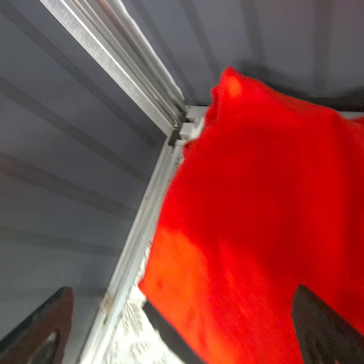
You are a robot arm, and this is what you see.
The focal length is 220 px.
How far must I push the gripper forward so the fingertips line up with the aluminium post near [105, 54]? 242 mm.
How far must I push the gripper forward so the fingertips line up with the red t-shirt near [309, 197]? 69 mm.
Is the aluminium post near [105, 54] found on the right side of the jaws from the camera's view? No.
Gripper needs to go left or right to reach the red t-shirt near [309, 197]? Right.
